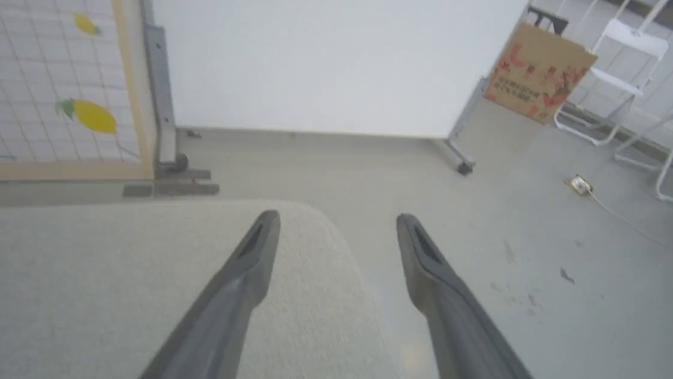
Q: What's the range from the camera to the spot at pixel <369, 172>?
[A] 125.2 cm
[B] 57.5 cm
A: A
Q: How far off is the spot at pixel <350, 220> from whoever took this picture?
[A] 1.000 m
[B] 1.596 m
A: A
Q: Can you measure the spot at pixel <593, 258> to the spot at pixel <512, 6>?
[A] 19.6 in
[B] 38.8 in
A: B
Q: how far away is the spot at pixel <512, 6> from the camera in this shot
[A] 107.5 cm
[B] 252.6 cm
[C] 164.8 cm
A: A
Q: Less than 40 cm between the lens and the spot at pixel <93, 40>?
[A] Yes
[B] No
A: B
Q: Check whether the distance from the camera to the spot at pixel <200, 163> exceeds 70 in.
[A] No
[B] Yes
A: A
